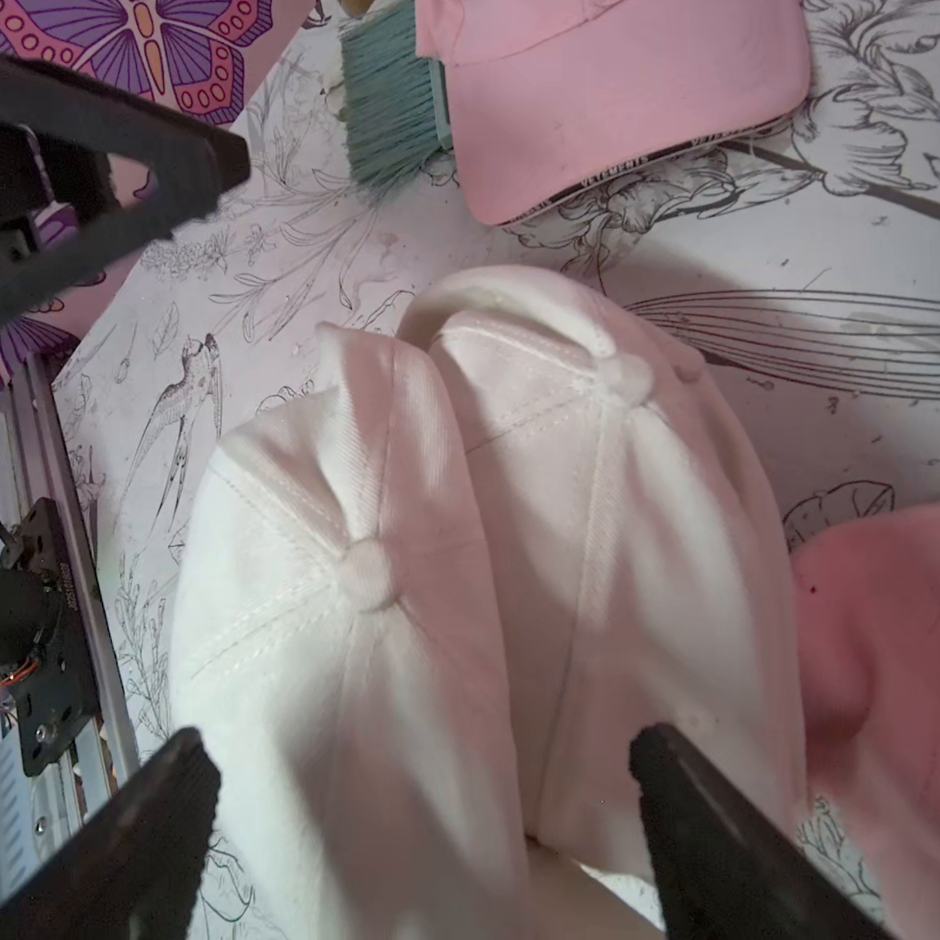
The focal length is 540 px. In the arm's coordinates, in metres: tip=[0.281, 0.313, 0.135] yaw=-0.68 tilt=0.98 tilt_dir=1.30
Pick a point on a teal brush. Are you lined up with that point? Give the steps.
Teal brush: pixel (394, 83)
Where the gripper would land if it went straight down: (432, 758)
Offset right in the image ≈ -0.081 m
Offset up in the image ≈ 0.350 m
Image right, in the arm's axes = (cos(yaw), sin(yaw)) = (cos(-0.68), sin(-0.68)) = (0.778, -0.629)
Image up, in the arm's axes = (-sin(yaw), cos(yaw)) = (0.629, 0.778)
Move = offset right · image right + offset up · image up = -0.081 · (0.778, -0.629) + 0.350 · (0.629, 0.778) = (0.157, 0.323) m
Target = tip + move = (0.281, 0.313) + (0.157, 0.323) = (0.438, 0.636) m
Distance to move = √(0.157² + 0.323²) = 0.359 m
Lined up (within 0.02 m)? 0.359 ≥ 0.02, so no
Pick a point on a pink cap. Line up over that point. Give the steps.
Pink cap: pixel (590, 76)
Where the gripper would land if it went straight down: (432, 758)
Offset right in the image ≈ 0.037 m
Offset up in the image ≈ 0.239 m
Image right, in the arm's axes = (cos(yaw), sin(yaw)) = (cos(-0.68), sin(-0.68)) = (0.778, -0.629)
Image up, in the arm's axes = (-sin(yaw), cos(yaw)) = (0.629, 0.778)
Move = offset right · image right + offset up · image up = 0.037 · (0.778, -0.629) + 0.239 · (0.629, 0.778) = (0.179, 0.163) m
Target = tip + move = (0.281, 0.313) + (0.179, 0.163) = (0.460, 0.476) m
Distance to move = √(0.179² + 0.163²) = 0.242 m
Lined up before moving (within 0.02 m)? 0.242 ≥ 0.02, so no
